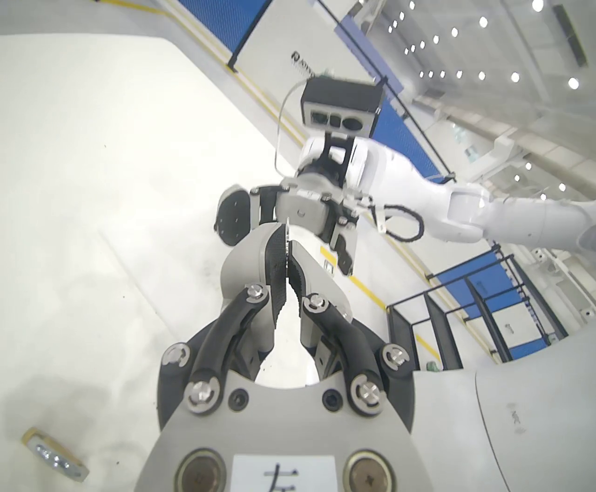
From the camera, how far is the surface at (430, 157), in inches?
Its depth is about 95.2in.
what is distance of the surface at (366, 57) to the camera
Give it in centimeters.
The surface at (366, 57) sits about 197.6cm away.
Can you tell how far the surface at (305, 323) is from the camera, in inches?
Maybe 3.4in.
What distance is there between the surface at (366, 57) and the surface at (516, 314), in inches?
Roughly 153.4in in a straight line.
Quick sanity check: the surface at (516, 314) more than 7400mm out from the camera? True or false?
False
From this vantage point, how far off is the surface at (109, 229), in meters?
The camera is 0.227m from the surface at (109, 229).
